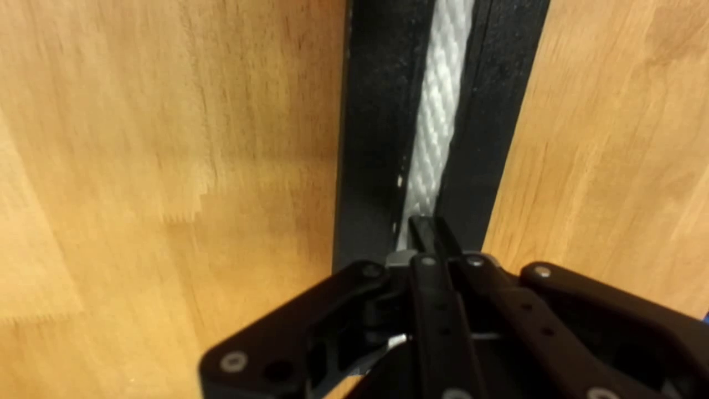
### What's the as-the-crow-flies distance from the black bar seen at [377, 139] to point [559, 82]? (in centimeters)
~12.4 centimeters

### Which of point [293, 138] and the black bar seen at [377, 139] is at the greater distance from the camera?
point [293, 138]

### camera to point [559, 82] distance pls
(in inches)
~8.4 inches

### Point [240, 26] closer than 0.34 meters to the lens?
yes

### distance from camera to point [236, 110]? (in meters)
~0.195 meters

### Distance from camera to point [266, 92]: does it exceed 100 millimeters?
yes

